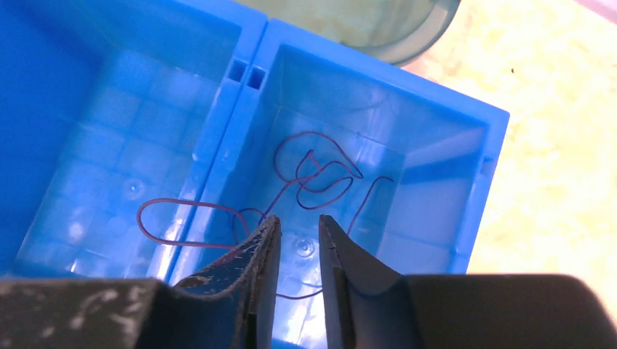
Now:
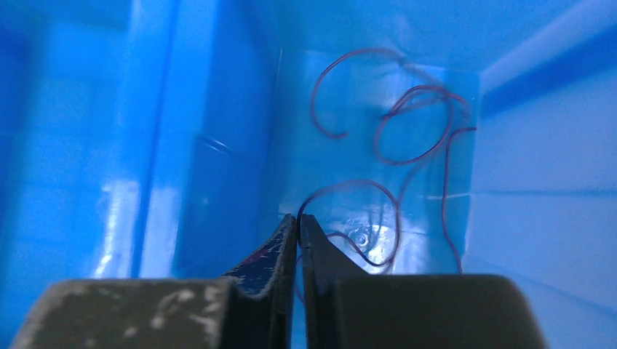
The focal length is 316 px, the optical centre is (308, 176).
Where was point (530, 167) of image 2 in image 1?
[411, 222]
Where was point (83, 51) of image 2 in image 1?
[140, 74]
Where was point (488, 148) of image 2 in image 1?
[398, 204]
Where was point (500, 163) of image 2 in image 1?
[401, 216]
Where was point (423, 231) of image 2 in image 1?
hidden
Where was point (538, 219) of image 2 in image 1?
[407, 253]
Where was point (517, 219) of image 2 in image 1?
[399, 251]
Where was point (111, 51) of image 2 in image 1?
[160, 79]
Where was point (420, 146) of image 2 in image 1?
[358, 192]
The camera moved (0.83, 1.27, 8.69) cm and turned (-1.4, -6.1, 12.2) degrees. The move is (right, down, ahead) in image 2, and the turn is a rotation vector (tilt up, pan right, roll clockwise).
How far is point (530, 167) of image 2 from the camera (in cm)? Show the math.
In image 1: (411, 222)
Lens distortion: small
Without the rotation = (411, 222) rotated by (1.4, 6.1, -12.2) degrees = (456, 189)
Shift in x = 456 − 530 = -74 px
Pixels from centre = 456 − 308 = 148 px
Depth = (focal length × move right − pixels from centre × move ahead) ÷ shift = (316 × 0.83 − 148 × 8.69) ÷ (-74) = (262.28 − 1286.12) ÷ (-74) = -1023.84 ÷ (-74) = 13.8 cm
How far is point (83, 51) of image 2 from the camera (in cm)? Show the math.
In image 1: (140, 74)
Lens distortion: small
Without the rotation = (140, 74) rotated by (1.4, 6.1, -12.2) degrees = (162, 104)
Shift in x = 162 − 83 = 79 px
Pixels from centre = 162 − 308 = -146 px
Depth = (focal length × move right − pixels from centre × move ahead) ÷ shift = (316 × 0.83 − (-146) × 8.69) ÷ 79 = (262.28 − (-1268.74)) ÷ 79 = 1531.02 ÷ 79 = 19.4 cm
